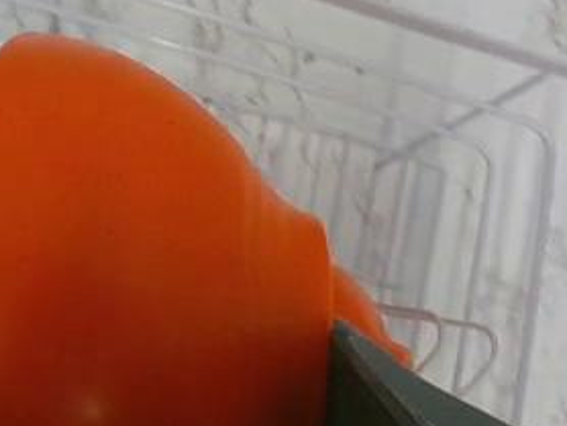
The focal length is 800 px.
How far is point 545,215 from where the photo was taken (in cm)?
43.3

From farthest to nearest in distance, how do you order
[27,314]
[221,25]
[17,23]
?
1. [221,25]
2. [17,23]
3. [27,314]

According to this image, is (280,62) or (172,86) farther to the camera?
(280,62)

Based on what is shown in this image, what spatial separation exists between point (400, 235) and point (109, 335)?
30.8cm

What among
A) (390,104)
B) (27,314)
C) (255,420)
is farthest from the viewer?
(390,104)

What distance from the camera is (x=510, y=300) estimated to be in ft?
1.378

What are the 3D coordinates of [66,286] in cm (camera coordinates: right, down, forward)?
(-2.8, 1.0, 10.2)

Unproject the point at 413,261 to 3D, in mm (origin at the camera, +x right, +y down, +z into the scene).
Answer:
(62, 24, 402)

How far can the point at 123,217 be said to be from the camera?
10.9 cm

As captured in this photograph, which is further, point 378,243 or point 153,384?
point 378,243

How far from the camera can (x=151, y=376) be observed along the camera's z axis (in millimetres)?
106

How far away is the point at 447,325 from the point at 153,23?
203 millimetres

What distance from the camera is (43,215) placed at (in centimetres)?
10.3

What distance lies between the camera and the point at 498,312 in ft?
1.367

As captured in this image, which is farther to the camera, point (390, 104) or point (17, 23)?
point (390, 104)

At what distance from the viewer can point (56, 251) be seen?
0.336 feet

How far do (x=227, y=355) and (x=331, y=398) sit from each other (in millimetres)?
25

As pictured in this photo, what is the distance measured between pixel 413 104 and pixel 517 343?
0.130m

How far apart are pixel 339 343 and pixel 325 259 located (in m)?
0.015

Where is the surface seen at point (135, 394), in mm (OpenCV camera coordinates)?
(-20, 24, 105)

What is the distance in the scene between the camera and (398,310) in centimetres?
39.0

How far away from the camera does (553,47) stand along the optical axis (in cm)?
44.7

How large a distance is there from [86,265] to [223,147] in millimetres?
35
